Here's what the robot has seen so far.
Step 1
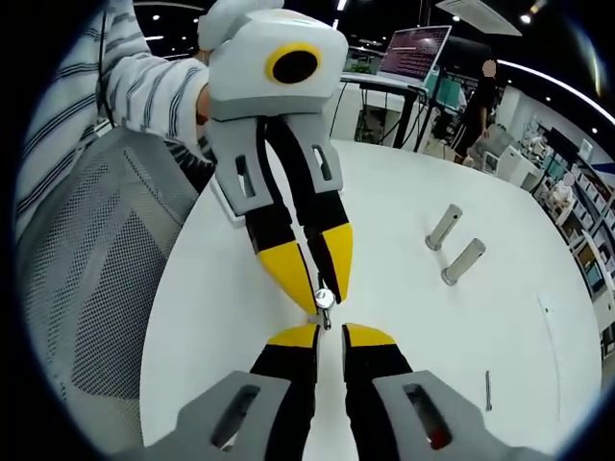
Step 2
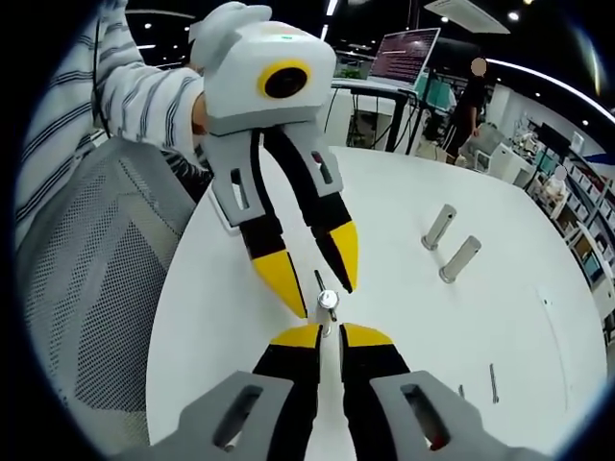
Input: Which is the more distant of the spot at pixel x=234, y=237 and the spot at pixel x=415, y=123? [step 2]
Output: The spot at pixel x=415, y=123.
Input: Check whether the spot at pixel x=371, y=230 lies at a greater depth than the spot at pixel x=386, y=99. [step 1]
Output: No.
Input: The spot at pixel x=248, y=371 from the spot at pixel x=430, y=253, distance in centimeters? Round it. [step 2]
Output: 25 cm.
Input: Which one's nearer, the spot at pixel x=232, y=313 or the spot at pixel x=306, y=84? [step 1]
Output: The spot at pixel x=306, y=84.
